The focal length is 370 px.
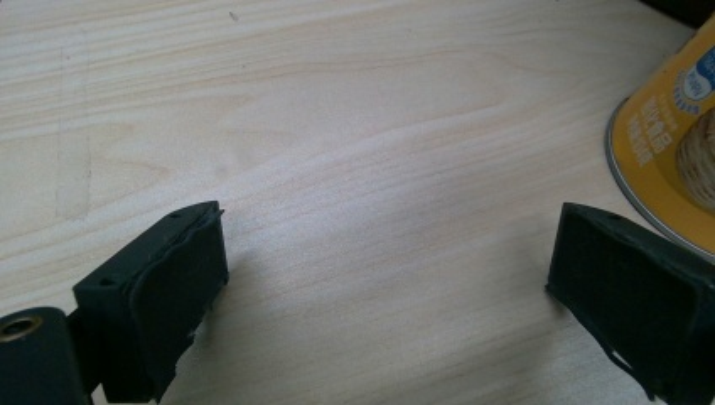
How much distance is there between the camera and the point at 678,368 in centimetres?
5.7

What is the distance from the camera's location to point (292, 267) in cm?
10.1

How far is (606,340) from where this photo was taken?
0.232ft

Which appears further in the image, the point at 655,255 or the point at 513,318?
the point at 513,318

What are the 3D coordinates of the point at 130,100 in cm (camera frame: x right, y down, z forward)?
(-8.0, -3.6, 12.9)

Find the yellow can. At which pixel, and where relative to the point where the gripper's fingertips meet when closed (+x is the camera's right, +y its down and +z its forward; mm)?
[666, 144], offset (73, -23, -17)

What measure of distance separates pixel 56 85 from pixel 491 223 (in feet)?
0.520

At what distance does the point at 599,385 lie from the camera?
0.087 meters

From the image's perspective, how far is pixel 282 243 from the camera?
104 millimetres

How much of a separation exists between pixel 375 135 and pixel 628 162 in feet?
0.254

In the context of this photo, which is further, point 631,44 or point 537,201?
point 631,44

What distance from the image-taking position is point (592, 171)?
116 mm

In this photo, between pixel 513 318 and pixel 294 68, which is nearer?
pixel 513 318

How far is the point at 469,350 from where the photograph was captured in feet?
0.300

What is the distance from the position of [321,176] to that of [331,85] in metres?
0.039

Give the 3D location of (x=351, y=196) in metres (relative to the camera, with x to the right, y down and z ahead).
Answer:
(-0.002, -0.002, 0.111)

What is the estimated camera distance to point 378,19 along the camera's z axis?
14.9cm

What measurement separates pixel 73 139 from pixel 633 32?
0.213 m
